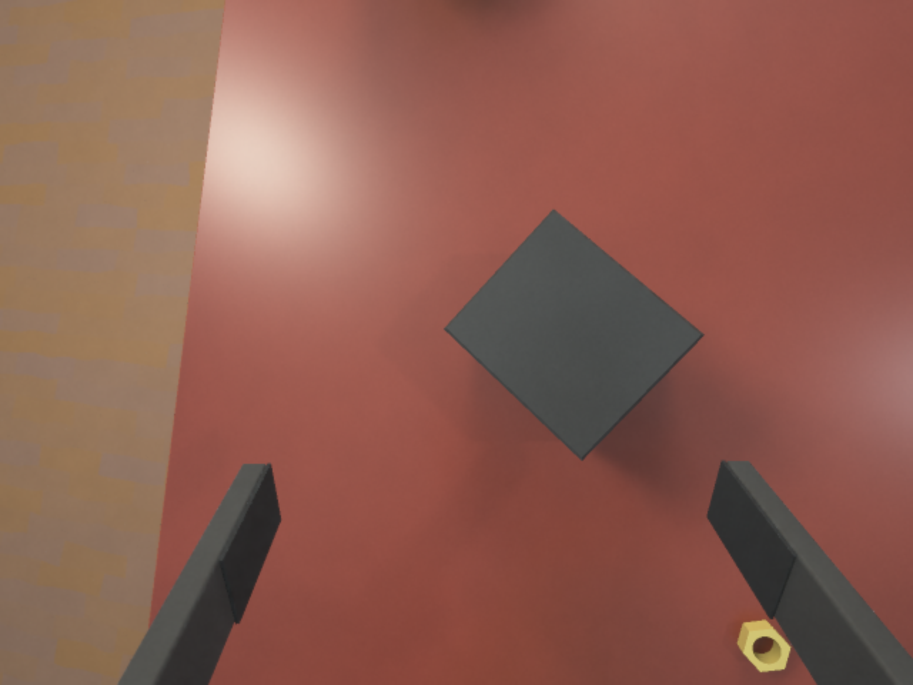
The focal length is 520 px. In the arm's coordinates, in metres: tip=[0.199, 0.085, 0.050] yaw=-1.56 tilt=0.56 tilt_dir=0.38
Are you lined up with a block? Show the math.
Block: pixel (572, 334)
Going straight down, the gripper lands at: (526, 447)
Error right in the image ≈ 0.017 m
Error up in the image ≈ 0.039 m
Image right, in the arm's axes = (cos(yaw), sin(yaw)) = (cos(-1.56), sin(-1.56)) = (0.011, -1.000)
Image up, in the arm's axes = (-sin(yaw), cos(yaw)) = (1.000, 0.011)
Move = error right × image right + error up × image up = 0.017 × (0.011, -1.000) + 0.039 × (1.000, 0.011) = (0.039, -0.017) m
Goal = tip + move = (0.199, 0.085) + (0.039, -0.017) = (0.238, 0.068) m
Length of the move = √(0.039² + (-0.017)²) = 0.043 m
Lined up (within 0.02 m)? 0.043 ≥ 0.02, so no
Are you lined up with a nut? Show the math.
Nut: pixel (771, 657)
Going straight down, the gripper lands at: (526, 447)
Error right in the image ≈ 0.081 m
Error up in the image ≈ -0.067 m
Image right, in the arm's axes = (cos(yaw), sin(yaw)) = (cos(-1.56), sin(-1.56)) = (0.011, -1.000)
Image up, in the arm's axes = (-sin(yaw), cos(yaw)) = (1.000, 0.011)
Move = error right × image right + error up × image up = 0.081 × (0.011, -1.000) + (-0.067) × (1.000, 0.011) = (-0.066, -0.082) m
Goal = tip + move = (0.199, 0.085) + (-0.066, -0.082) = (0.133, 0.003) m
Length of the move = √((-0.066)² + (-0.082)²) = 0.105 m
Lined up (within 0.02 m)? 0.105 ≥ 0.02, so no
